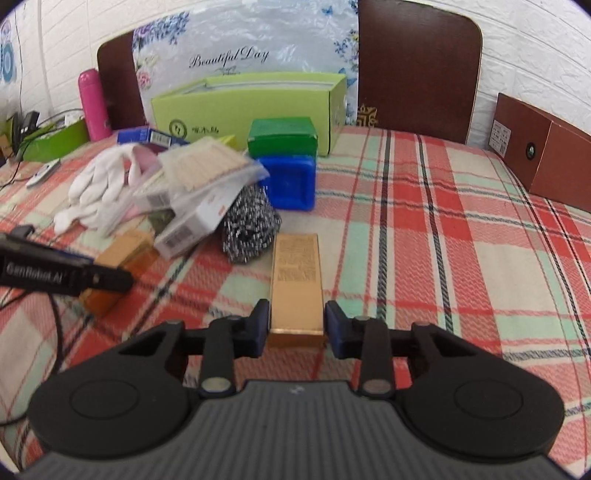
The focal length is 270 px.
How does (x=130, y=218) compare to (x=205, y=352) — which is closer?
(x=205, y=352)

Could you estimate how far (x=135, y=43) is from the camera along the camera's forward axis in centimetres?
42.2

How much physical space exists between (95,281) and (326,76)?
1.433 ft

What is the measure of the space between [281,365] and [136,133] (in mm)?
291

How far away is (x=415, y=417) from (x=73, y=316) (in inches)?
9.47

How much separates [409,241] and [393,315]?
81 millimetres

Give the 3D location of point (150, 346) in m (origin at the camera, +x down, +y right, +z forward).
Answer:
(0.034, -0.046, 0.074)

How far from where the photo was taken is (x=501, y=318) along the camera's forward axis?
159 millimetres

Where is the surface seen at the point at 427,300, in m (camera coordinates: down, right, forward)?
(0.045, 0.095, 0.180)

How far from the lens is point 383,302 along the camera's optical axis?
7.13 inches

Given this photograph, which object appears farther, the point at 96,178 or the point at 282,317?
the point at 96,178

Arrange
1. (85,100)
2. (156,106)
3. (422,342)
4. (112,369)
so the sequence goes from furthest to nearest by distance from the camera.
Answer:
(85,100), (156,106), (422,342), (112,369)

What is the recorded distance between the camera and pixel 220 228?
24.1 cm

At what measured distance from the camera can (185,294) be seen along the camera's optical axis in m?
0.188

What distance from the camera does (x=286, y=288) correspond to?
5.81 inches

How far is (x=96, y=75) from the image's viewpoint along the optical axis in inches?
17.87

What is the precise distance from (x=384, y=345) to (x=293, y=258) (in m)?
0.097

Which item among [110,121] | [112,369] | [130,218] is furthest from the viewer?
[110,121]

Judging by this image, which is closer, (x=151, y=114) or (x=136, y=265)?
(x=136, y=265)

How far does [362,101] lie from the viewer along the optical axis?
42.7 cm

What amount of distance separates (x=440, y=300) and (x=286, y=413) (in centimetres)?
17.1

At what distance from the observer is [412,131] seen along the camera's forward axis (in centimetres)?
43.3

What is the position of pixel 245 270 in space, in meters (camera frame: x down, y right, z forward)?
(0.024, -0.039, 0.206)
